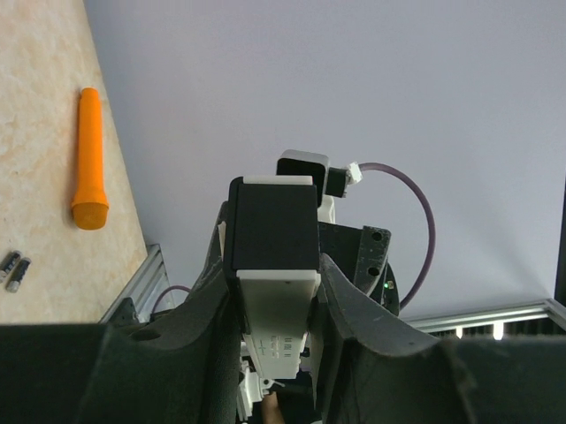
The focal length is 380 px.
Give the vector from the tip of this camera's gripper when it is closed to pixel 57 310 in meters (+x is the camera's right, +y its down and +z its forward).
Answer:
(-0.288, 0.107, 0.336)

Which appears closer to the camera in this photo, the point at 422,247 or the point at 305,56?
the point at 305,56

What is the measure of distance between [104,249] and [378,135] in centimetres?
57.6

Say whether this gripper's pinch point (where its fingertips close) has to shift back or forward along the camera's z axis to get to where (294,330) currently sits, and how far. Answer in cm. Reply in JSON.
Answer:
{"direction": "back", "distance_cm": 2.7}

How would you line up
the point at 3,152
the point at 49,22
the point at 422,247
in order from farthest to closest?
the point at 422,247 → the point at 49,22 → the point at 3,152

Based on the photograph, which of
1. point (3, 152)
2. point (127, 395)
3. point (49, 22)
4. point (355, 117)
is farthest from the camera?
point (355, 117)

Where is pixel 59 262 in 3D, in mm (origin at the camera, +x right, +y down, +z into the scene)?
(-296, 67, 501)

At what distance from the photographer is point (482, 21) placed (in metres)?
0.746

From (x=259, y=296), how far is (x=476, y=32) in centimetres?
85.1

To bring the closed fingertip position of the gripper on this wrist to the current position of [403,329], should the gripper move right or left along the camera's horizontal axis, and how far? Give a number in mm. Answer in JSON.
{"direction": "right", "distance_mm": 26}

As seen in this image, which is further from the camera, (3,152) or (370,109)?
(370,109)

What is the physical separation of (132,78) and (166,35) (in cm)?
10.8

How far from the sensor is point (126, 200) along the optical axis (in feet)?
2.445

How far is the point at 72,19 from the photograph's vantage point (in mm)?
620

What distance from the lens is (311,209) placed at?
97 mm

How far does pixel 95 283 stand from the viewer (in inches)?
23.10

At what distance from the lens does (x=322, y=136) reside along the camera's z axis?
809 mm

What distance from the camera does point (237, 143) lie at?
80.7cm

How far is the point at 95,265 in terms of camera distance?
0.594m

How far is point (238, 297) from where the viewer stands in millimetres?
100

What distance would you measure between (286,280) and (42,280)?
48.2 cm

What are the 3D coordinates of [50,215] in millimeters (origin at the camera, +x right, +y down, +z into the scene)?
(-305, 4, 497)

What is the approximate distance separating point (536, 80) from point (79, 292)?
93.6 centimetres

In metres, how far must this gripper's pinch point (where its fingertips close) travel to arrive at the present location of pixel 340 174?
0.179

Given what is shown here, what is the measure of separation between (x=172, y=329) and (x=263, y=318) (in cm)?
4.0

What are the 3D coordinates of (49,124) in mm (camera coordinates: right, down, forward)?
(-321, -120, 520)
